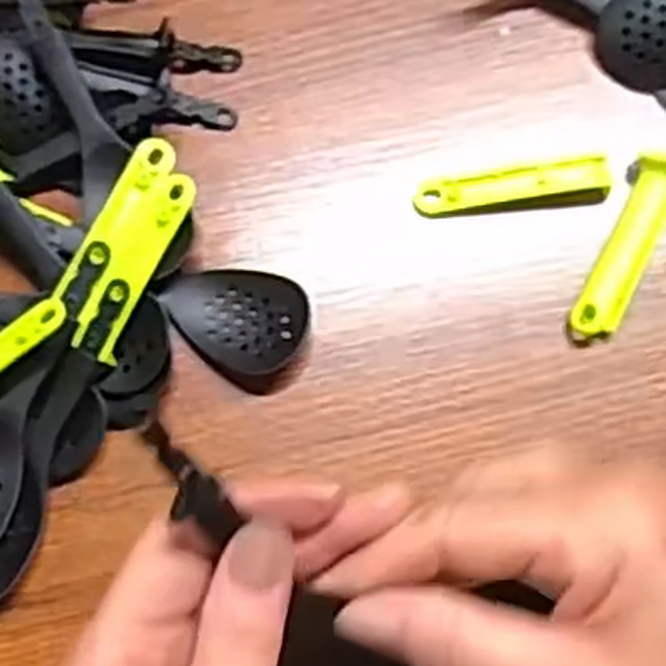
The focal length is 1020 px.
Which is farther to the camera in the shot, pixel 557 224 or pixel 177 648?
pixel 557 224

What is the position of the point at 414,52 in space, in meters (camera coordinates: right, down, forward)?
(0.034, -0.116, 0.433)

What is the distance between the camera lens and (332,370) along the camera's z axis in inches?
15.57

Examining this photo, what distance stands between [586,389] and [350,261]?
0.103 m

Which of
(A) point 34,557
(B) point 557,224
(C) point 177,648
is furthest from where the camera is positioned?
(B) point 557,224

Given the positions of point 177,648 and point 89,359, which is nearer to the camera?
point 177,648

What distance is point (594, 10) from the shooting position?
426 mm

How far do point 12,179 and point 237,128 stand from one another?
0.301 ft

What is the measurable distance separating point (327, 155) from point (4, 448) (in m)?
0.172

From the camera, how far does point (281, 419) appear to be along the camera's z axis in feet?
1.284

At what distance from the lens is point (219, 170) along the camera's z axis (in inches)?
16.09

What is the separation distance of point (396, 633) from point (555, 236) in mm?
191

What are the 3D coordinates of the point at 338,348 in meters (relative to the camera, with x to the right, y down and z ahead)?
(0.002, 0.006, 0.397)

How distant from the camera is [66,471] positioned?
37.6 centimetres

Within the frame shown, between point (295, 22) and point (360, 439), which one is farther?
point (295, 22)

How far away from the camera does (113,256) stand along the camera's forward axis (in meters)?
0.381

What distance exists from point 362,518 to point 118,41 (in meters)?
0.236

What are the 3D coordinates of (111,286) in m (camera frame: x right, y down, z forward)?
(-0.083, -0.017, 0.379)

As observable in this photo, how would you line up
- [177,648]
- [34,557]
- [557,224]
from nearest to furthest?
1. [177,648]
2. [34,557]
3. [557,224]

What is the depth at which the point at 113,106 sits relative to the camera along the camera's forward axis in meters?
0.402

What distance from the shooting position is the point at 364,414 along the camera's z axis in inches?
15.44

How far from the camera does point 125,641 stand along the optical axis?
265 millimetres

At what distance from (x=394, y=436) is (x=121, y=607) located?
0.490 ft
